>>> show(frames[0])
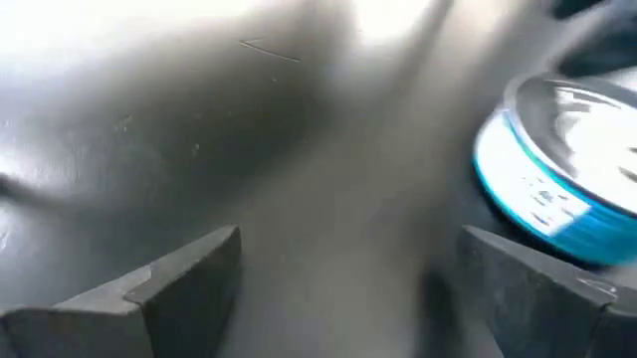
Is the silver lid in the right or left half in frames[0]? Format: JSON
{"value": "right"}
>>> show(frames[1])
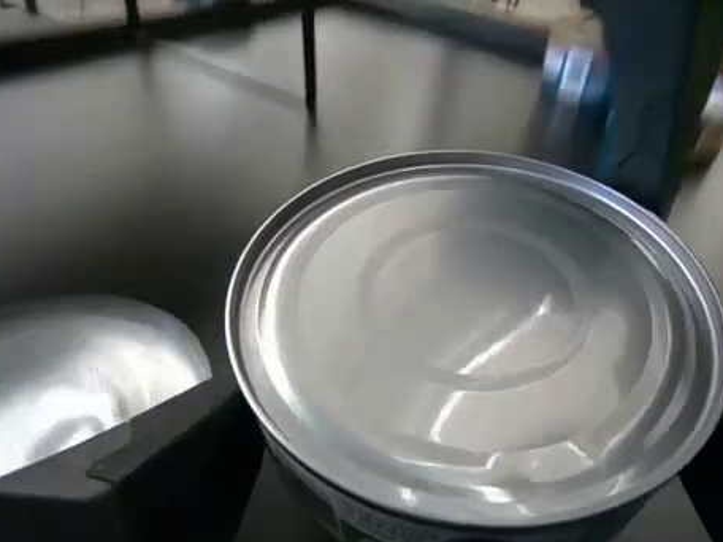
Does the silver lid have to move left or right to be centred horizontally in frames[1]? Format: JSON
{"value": "left"}
